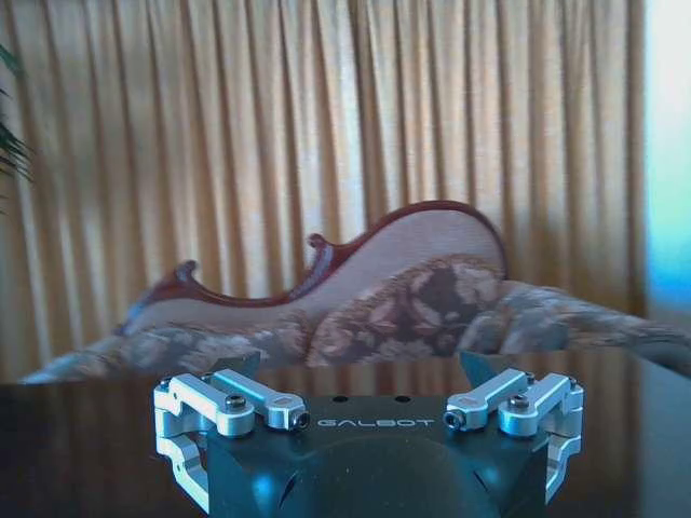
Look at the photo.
<question>How far is the spot at [408, 106] from where the picture was taken? Tell me briefly.</question>
<answer>2.31 m or so.</answer>
<question>Which one's further back, the spot at [563, 494] or the spot at [57, 282]? Tell me briefly.</question>
<answer>It's the spot at [57, 282].</answer>
<question>In this photo, does the spot at [580, 145] lie less than 1 m from the point the shot was taken from?</question>
<answer>nope</answer>
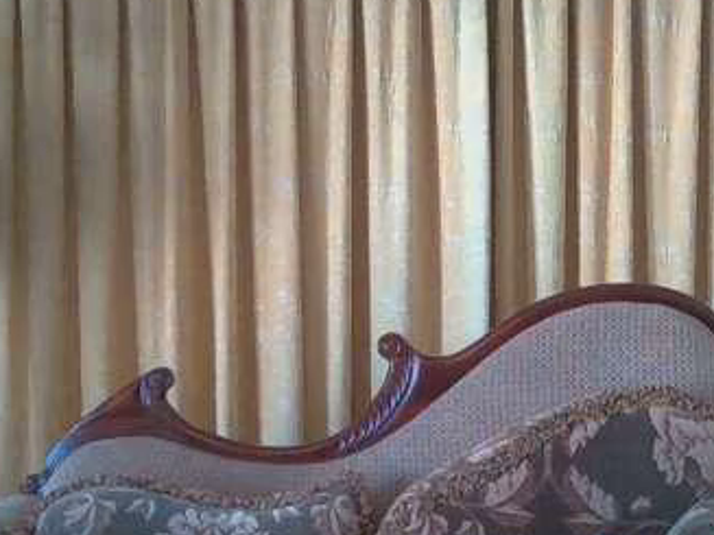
<question>How far is the spot at [477, 442] from where the picture was taken? Tell me briefly.</question>
<answer>1.83 m or so.</answer>
<question>Which one's further back, the spot at [439, 121] or the spot at [634, 431]? Tell me briefly.</question>
<answer>It's the spot at [439, 121].</answer>
<question>In this photo, does the spot at [97, 383] lie less than 6.3 m from the point the shot was taken from?</question>
<answer>yep</answer>
